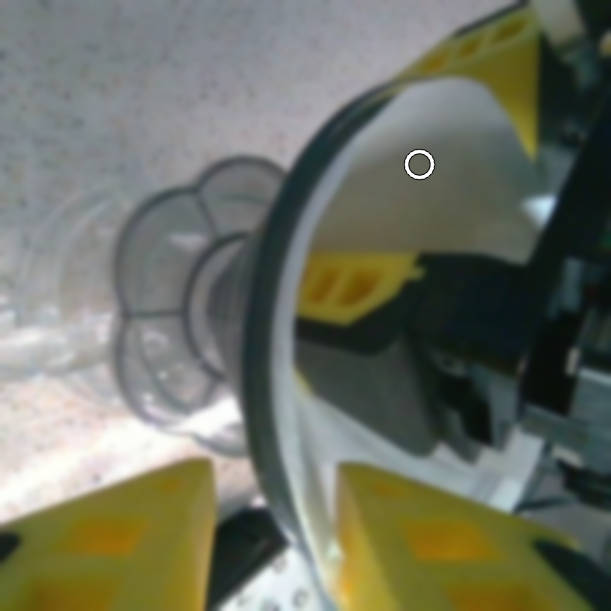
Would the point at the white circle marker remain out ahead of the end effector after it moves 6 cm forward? No.
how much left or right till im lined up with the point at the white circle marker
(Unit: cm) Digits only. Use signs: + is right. 2.9
